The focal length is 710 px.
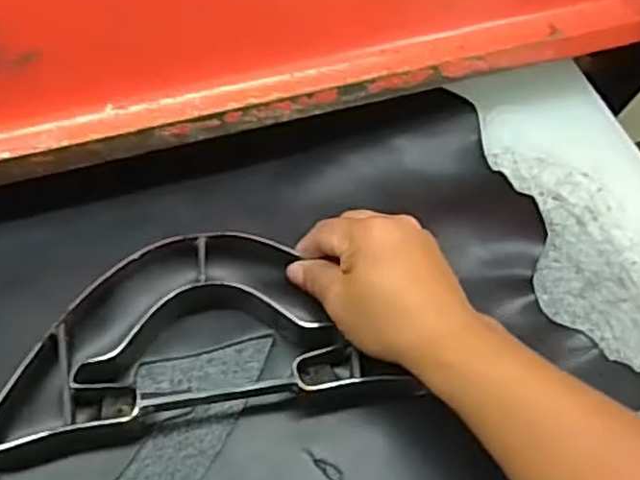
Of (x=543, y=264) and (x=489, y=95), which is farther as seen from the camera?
(x=489, y=95)

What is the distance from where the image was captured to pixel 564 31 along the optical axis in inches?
21.23

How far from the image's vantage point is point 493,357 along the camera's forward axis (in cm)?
36.2

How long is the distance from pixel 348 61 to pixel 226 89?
0.088 metres

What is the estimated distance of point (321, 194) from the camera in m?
0.524

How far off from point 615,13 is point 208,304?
0.374 metres

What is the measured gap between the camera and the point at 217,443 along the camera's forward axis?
0.416m

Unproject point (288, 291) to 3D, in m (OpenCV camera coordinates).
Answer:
(-0.020, 0.033, 0.451)

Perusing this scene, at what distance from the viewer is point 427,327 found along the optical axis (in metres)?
0.376

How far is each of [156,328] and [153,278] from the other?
3.2 cm

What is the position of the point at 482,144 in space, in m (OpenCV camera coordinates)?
(0.127, -0.074, 0.559)

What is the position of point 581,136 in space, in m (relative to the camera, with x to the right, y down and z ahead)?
(0.210, -0.083, 0.576)

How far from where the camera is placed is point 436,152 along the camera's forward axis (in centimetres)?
54.6

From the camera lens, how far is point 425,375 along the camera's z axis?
37.2cm

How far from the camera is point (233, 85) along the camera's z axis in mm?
474

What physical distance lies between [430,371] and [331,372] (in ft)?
0.264

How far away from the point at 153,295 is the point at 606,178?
0.355m

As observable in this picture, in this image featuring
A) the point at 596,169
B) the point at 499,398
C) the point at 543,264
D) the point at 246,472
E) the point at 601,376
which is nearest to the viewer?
the point at 499,398

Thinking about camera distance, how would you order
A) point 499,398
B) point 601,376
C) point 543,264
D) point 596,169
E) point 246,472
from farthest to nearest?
point 596,169
point 543,264
point 601,376
point 246,472
point 499,398

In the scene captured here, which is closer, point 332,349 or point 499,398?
point 499,398

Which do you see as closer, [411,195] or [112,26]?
[112,26]

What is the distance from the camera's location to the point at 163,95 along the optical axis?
18.30 inches

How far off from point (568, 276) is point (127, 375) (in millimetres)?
306
